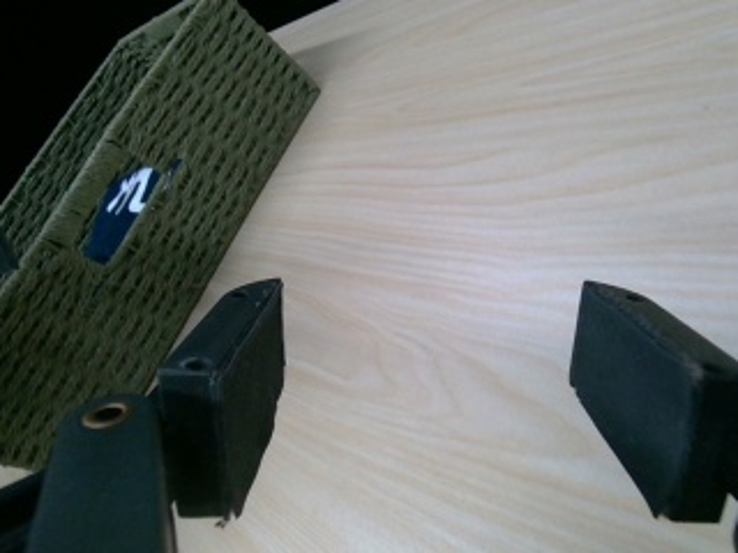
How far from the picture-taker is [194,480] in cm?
7.2

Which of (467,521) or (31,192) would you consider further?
(31,192)

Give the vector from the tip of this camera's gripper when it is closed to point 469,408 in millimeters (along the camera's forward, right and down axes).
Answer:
(101, 32, 50)

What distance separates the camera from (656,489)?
0.234 feet

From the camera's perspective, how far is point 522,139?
26.8 centimetres

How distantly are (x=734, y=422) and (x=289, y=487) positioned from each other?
23.0cm

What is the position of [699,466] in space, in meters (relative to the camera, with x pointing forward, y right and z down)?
(0.064, 0.043, 0.025)

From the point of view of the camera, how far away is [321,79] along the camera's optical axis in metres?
0.47

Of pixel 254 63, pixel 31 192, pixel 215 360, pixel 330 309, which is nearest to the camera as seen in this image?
pixel 215 360

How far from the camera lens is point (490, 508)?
0.19m

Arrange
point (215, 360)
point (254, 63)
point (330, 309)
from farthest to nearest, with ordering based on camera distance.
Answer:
point (254, 63) > point (330, 309) > point (215, 360)

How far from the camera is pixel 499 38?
0.33 metres

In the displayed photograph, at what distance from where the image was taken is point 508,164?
265 millimetres

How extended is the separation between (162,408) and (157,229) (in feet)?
1.15

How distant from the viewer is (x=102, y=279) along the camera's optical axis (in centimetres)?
36.6

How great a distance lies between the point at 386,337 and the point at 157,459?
0.21 meters

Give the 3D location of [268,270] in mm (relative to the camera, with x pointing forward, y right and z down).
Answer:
(370, -73, -4)

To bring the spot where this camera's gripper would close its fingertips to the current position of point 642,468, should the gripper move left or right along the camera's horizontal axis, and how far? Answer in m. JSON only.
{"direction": "right", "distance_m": 0.030}

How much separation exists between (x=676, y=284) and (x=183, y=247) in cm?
34.1

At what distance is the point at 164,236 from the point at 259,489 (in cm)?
21.4

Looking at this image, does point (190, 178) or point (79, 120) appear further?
point (79, 120)

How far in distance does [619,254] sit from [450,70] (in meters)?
0.20

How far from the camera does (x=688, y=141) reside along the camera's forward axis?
206 mm

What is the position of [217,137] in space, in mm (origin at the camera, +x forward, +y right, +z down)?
(406, -121, -113)

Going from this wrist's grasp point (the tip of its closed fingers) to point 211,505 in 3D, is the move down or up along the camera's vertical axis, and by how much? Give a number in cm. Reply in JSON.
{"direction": "down", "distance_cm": 2.7}

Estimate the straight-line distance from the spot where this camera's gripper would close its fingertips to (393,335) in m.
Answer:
0.15

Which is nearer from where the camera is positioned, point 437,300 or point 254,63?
point 437,300
